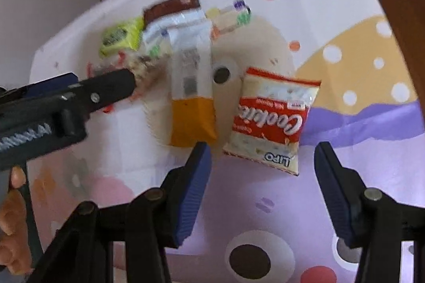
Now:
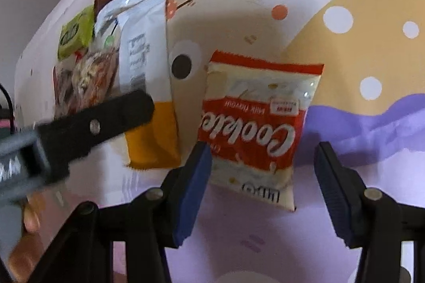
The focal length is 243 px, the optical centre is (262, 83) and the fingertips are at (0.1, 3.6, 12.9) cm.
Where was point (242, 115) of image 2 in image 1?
[268, 108]
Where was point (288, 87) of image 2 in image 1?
[299, 92]
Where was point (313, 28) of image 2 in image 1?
[316, 58]
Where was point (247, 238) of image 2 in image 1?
[260, 201]
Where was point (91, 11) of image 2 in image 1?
[139, 22]
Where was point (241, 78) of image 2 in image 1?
[268, 85]
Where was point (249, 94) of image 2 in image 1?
[273, 96]
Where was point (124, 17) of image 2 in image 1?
[175, 32]
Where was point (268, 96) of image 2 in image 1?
[286, 97]
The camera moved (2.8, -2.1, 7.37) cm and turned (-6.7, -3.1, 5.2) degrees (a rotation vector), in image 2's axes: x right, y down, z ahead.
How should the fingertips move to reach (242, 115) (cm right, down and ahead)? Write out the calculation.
Match in image 1: (268, 108)
Lens distortion: small
Corrected for the turn = (268, 108) rotated by (6.7, 3.1, -5.2) degrees = (282, 78)
Shift in x = 282 - 242 = 40 px
Pixels from centre = 282 - 262 = 20 px
Depth = (focal length * move right - pixels from centre * move ahead) / shift = (243 * 2.8 - 20 * 7.37) / 40 = (680.4 - 147.4) / 40 = 533 / 40 = 13.3 cm
Right of the camera = (x - centre x) * depth / focal length = (242 - 262) * 13.3 / 243 = -1.1 cm
Down from the camera = (y - centre y) * depth / focal length = (115 - 83) * 13.3 / 243 = 1.8 cm
Offset = (right, down, depth) - fingertips = (-1.1, 1.8, 13.3) - (0.1, 3.6, 12.9) = (-1.2, -1.8, 0.4) cm
Is that point where the fingertips would close? maybe
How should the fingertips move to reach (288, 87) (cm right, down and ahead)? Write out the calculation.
Match in image 1: (299, 92)
Lens distortion: small
Corrected for the turn = (299, 92) rotated by (6.7, 3.1, -5.2) degrees = (312, 59)
Shift in y = 59 - 87 = -28 px
Pixels from centre = 59 - 83 = -24 px
Depth = (focal length * move down - pixels from centre * move ahead) / shift = (243 * (-2.1) - (-24) * 7.37) / (-28) = (-510.3 - (-176.88)) / (-28) = -333.42 / (-28) = 11.9 cm
Right of the camera = (x - centre x) * depth / focal length = (288 - 262) * 11.9 / 243 = 1.3 cm
Down from the camera = (y - centre y) * depth / focal length = (87 - 83) * 11.9 / 243 = 0.2 cm
Offset = (right, down, depth) - fingertips = (1.3, 0.2, 11.9) - (0.1, 3.6, 12.9) = (1.2, -3.4, -1.0) cm
Is that point where the fingertips would close? no
